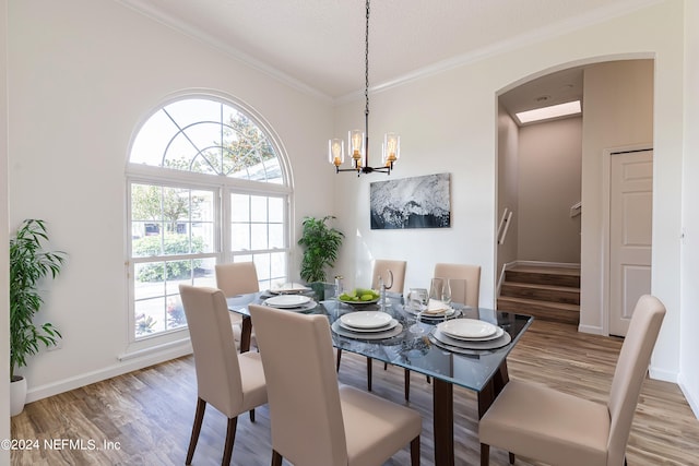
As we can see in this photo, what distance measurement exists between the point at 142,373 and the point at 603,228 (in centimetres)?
500

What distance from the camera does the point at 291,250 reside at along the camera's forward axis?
4328mm

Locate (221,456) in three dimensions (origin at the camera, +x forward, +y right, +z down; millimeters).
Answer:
(1781, -710, 1239)

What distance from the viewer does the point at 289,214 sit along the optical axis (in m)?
4.35

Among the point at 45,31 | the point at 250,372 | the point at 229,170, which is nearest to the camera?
the point at 250,372

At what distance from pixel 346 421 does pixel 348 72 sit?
3873 millimetres

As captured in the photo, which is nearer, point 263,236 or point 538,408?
point 538,408

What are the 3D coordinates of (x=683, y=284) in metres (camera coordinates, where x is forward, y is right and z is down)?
(2.54, 2.64, 0.41)

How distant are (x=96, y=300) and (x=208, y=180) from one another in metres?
1.47

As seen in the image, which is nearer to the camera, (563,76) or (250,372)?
(250,372)

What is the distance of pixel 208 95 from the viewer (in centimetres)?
340

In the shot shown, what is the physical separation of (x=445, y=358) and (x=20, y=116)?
3.17m

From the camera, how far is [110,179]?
272 cm

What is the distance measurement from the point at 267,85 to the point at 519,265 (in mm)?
5332

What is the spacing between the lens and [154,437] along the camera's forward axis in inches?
76.5

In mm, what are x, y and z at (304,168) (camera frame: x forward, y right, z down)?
(4465, -629, -894)

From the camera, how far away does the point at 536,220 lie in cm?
613

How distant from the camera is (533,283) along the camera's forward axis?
4.99 m

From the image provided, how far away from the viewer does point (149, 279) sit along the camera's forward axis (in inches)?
119

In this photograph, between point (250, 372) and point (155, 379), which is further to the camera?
point (155, 379)

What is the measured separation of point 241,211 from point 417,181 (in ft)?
7.11

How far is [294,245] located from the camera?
435 cm

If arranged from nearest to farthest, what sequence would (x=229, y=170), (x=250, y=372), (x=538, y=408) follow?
(x=538, y=408) < (x=250, y=372) < (x=229, y=170)
